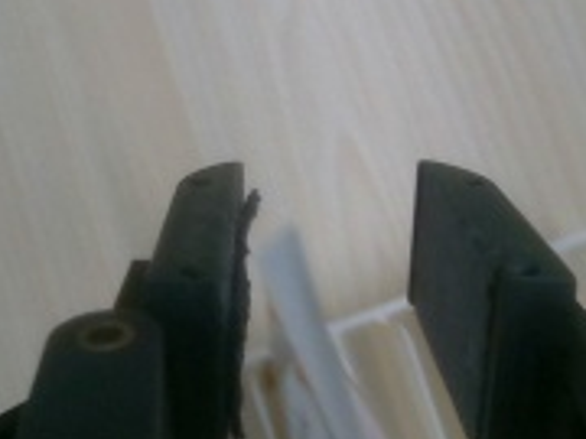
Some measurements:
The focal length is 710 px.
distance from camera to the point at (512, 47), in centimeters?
33.3 cm

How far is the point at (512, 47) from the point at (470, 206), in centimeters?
26.8 cm

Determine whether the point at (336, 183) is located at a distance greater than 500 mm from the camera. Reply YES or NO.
NO

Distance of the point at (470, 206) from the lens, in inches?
3.6 in

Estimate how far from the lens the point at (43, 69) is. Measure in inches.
12.4 in

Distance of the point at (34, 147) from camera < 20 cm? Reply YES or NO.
NO

